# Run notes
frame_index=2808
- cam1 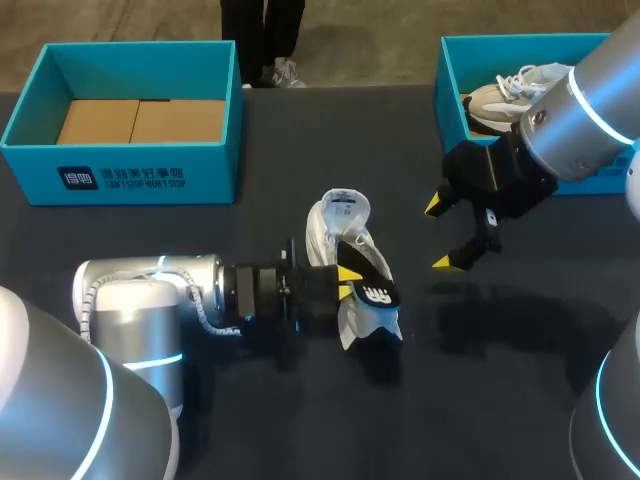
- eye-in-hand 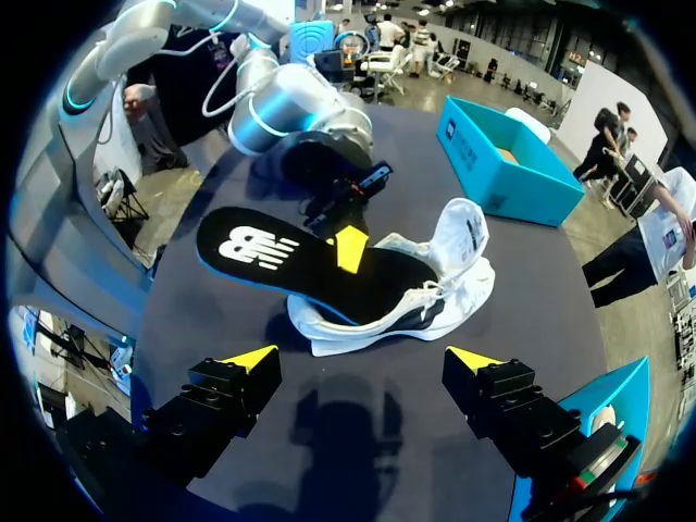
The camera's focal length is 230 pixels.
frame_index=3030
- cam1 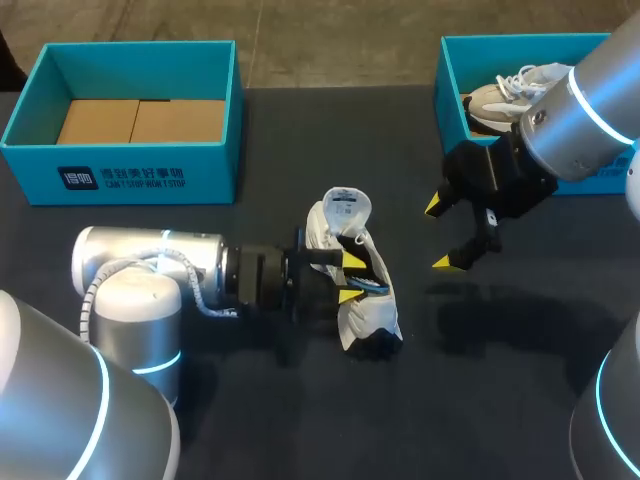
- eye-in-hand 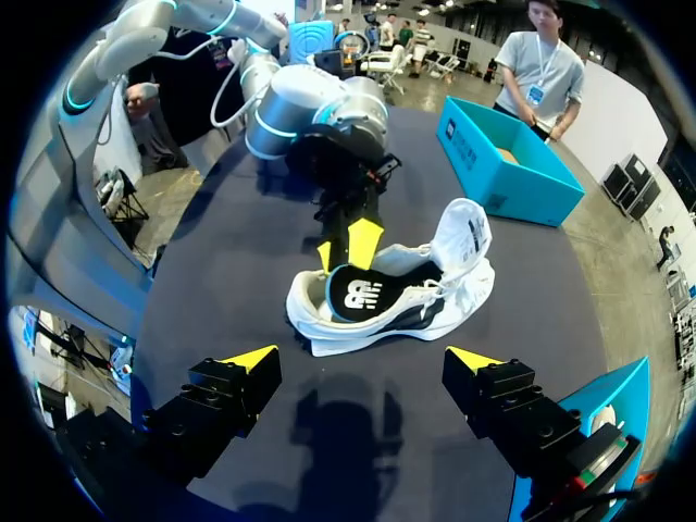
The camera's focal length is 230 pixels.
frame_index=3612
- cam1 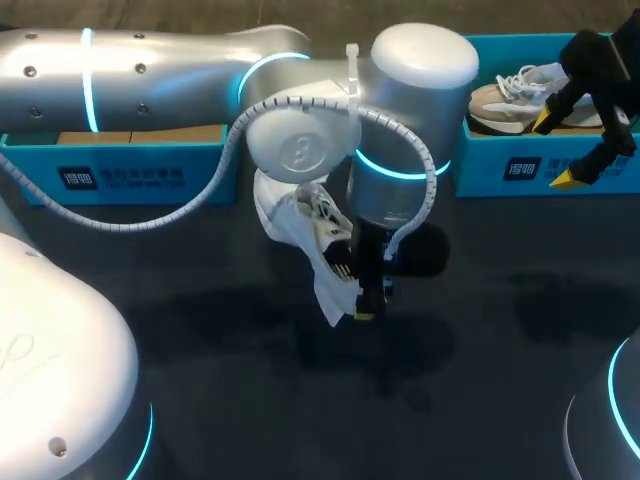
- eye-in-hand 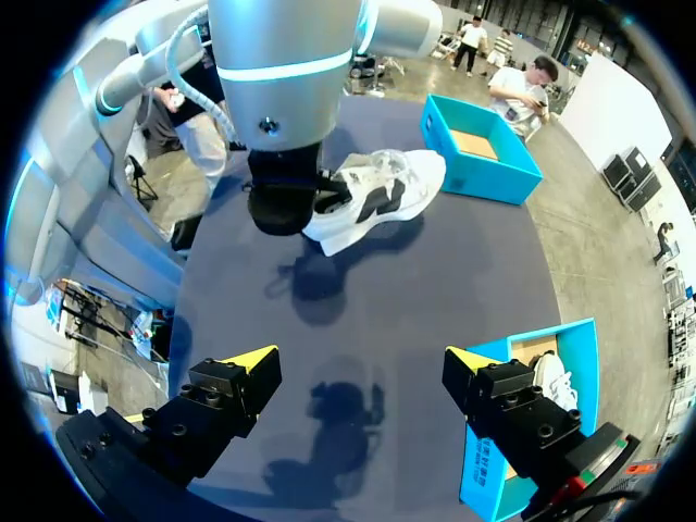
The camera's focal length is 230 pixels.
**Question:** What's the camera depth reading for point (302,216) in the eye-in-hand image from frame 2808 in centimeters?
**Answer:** 39.7 cm

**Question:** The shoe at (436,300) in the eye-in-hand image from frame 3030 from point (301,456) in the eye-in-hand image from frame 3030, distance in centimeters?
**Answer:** 25.9 cm

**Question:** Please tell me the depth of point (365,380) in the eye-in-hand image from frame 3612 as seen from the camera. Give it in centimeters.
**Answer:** 38.0 cm

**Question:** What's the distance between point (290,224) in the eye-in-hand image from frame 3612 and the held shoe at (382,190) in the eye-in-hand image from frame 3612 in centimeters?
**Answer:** 17.9 cm

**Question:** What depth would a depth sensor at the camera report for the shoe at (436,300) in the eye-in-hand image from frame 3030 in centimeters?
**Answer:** 25.2 cm

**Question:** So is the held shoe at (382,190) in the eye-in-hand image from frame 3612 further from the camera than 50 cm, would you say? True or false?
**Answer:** false

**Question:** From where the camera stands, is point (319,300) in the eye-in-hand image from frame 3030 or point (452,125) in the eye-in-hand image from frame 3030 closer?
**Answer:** point (319,300) in the eye-in-hand image from frame 3030

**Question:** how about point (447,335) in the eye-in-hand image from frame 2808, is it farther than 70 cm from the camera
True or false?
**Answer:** false

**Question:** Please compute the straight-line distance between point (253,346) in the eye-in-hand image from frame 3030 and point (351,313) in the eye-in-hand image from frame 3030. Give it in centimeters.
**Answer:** 16.6 cm

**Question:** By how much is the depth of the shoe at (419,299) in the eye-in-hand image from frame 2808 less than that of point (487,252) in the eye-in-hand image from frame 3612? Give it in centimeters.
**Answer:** 27.8 cm

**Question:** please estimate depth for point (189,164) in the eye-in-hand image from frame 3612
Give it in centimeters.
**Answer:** 164.9 cm

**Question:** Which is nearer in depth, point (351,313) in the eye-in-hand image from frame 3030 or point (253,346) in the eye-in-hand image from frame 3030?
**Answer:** point (351,313) in the eye-in-hand image from frame 3030

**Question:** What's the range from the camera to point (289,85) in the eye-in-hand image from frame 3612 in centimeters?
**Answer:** 10.0 cm

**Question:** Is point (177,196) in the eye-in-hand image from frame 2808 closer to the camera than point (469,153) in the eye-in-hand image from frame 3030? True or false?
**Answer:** false

